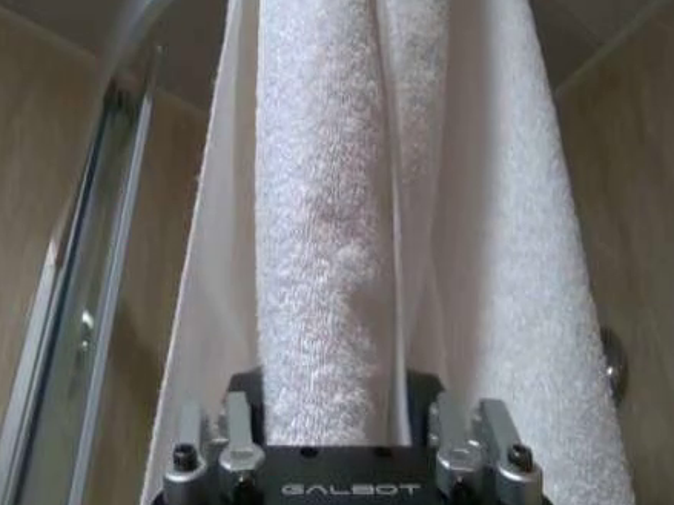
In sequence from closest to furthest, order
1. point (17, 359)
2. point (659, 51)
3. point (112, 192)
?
point (112, 192)
point (17, 359)
point (659, 51)

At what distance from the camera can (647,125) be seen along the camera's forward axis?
0.932 m

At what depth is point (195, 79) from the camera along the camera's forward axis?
100.5cm

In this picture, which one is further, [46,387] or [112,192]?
[112,192]

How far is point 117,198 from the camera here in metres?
0.512

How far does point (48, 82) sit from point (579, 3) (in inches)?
40.13

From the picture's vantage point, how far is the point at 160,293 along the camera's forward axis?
92.0 centimetres

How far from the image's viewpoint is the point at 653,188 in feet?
2.944

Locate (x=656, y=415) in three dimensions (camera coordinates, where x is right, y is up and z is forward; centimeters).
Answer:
(49.4, -18.8, 80.8)

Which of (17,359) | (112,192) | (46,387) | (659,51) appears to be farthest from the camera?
(659,51)

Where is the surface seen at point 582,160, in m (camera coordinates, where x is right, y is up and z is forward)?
(0.489, 0.139, 1.018)

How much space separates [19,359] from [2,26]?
49.4 cm

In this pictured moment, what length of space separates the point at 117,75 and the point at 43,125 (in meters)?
0.440

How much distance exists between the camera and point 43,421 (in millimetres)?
406

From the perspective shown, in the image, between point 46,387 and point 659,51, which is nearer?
point 46,387

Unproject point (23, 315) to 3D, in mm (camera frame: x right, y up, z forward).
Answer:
(-506, -76, 782)

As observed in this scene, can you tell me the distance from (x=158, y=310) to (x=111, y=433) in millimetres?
192

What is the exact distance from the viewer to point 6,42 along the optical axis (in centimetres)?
89.5

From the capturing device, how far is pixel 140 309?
0.883 meters

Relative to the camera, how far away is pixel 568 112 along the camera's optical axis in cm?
106.7

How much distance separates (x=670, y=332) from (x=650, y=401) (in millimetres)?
88

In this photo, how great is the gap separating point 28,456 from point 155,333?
1.649 feet

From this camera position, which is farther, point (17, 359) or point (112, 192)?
point (17, 359)
